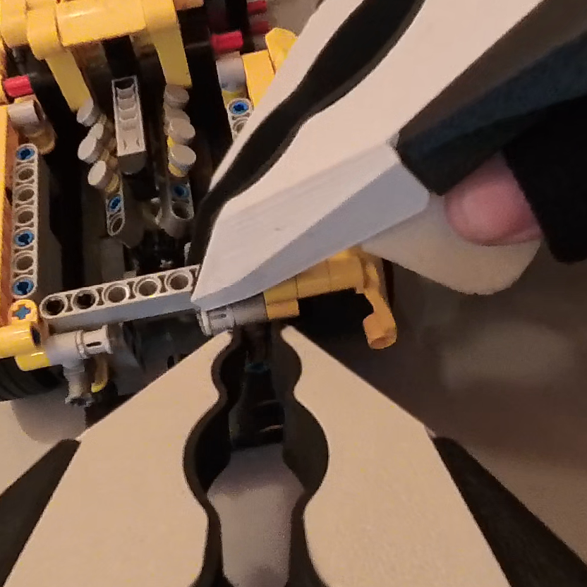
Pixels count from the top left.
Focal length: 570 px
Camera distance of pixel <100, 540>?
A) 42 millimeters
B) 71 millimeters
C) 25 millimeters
B) 71 millimeters
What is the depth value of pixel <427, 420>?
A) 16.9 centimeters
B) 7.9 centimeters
A) 16.9 centimeters
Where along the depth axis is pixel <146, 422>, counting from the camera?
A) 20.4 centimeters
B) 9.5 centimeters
B) 9.5 centimeters
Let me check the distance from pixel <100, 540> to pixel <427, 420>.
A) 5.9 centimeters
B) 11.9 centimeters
B) 11.9 centimeters
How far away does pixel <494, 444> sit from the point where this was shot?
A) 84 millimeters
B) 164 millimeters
B) 164 millimeters
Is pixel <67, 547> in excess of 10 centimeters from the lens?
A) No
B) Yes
A) No
